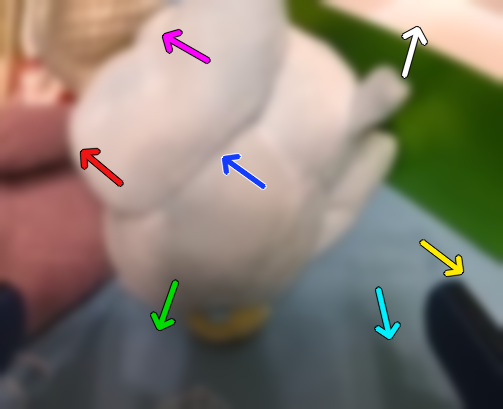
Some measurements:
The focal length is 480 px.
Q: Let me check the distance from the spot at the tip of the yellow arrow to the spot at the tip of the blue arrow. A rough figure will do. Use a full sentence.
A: The spot at the tip of the blue arrow lies at a distance from the spot at the tip of the yellow arrow of about 4 inches.
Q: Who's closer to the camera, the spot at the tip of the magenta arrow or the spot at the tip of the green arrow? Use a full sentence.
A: Between the spot at the tip of the magenta arrow and the spot at the tip of the green arrow, the one more in the foreground is the spot at the tip of the magenta arrow.
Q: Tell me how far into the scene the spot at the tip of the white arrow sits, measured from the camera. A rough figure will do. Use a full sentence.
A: The distance from the camera to the spot at the tip of the white arrow is 12 inches.
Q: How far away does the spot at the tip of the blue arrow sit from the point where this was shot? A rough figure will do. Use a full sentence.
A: The camera is separated from the spot at the tip of the blue arrow by 5 inches.
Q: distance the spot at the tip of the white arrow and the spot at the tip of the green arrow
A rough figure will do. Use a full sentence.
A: From the spot at the tip of the white arrow to the spot at the tip of the green arrow it is 10 inches.
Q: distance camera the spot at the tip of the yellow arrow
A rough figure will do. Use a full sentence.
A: Relative to the camera, the spot at the tip of the yellow arrow sits at a depth of 7 inches.
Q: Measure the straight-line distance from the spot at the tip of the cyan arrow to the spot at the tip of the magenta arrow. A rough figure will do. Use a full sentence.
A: Taking depth into account, the spot at the tip of the cyan arrow and the spot at the tip of the magenta arrow are 5 inches apart.
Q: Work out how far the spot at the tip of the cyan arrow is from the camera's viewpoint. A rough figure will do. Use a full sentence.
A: In camera coordinates, the spot at the tip of the cyan arrow has a depth of 6 inches.
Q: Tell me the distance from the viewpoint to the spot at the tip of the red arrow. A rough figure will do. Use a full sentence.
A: In this image, the depth of the spot at the tip of the red arrow is roughly 5 inches.
